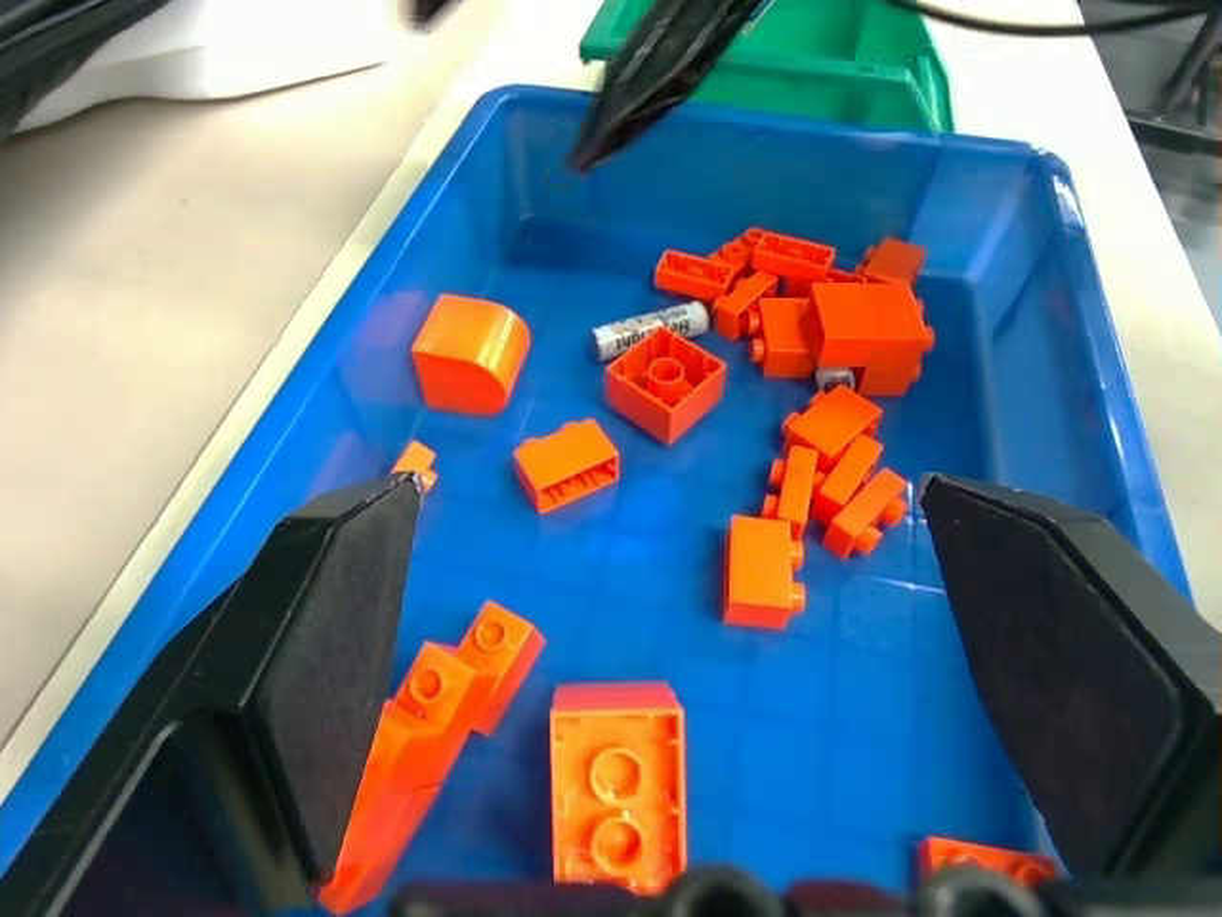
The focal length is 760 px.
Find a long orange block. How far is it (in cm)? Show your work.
Location: (569, 463)
Opposite edges: (522, 482), (613, 443)
Apparent size = √((613 − 522)² + (482 − 443)²) = 99 px
True size ≈ 3.2 cm
Depth = focal length × true size / apparent size = 760 × 3.2 / 99 = 24.6 cm
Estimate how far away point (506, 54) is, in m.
0.455
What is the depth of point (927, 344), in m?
0.258
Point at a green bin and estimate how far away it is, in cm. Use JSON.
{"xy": [881, 75], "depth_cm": 29.0}
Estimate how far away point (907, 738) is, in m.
0.201
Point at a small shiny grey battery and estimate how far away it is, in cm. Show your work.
Location: (684, 319)
Opposite edges: (595, 346), (707, 314)
Apparent size = √((707 − 595)² + (346 − 314)²) = 116 px
True size ≈ 4.5 cm
Depth = focal length × true size / apparent size = 760 × 4.5 / 116 = 29.5 cm
